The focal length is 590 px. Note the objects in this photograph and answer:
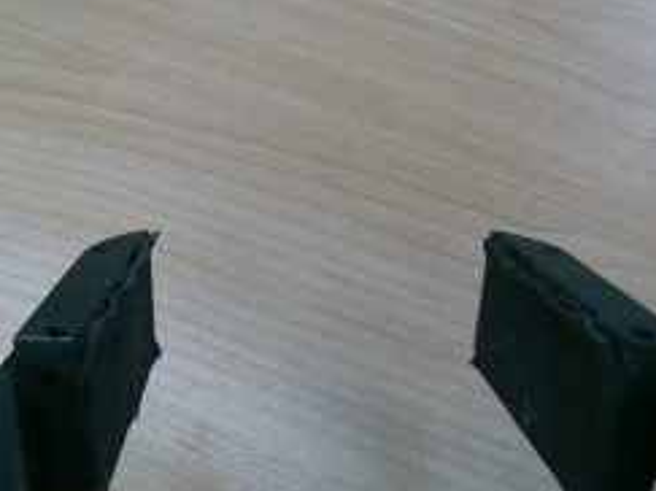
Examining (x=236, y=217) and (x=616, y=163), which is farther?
(x=616, y=163)

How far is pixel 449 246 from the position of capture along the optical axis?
0.558 feet

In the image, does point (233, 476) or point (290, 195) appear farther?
point (290, 195)

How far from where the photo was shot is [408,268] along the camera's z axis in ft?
0.542

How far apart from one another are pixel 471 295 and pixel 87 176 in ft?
0.383

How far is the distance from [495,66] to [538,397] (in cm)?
15.3

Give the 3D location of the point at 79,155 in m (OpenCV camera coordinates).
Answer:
(-0.078, -0.028, 0.177)

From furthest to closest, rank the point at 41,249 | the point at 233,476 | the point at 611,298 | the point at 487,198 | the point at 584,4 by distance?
the point at 584,4
the point at 487,198
the point at 41,249
the point at 233,476
the point at 611,298

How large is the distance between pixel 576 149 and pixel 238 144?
10.7 cm

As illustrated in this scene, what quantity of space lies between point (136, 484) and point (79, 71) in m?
0.141

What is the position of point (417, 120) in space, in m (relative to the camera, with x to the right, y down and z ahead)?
(0.029, -0.041, 0.196)

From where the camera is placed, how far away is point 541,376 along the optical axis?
0.088 m

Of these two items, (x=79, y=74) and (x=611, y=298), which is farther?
(x=79, y=74)

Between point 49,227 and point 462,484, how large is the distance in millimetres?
127

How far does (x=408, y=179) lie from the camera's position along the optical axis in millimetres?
182

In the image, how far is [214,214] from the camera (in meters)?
0.169

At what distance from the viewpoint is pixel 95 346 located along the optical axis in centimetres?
6.9

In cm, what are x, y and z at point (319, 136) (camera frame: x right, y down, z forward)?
(-0.3, -3.5, 18.9)

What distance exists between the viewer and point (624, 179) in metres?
0.189

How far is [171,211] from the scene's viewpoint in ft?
0.552

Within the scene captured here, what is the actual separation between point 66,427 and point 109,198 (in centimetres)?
11.3

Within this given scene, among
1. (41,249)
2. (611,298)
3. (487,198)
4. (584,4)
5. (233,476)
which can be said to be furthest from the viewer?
(584,4)

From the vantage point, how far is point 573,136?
19.7 cm
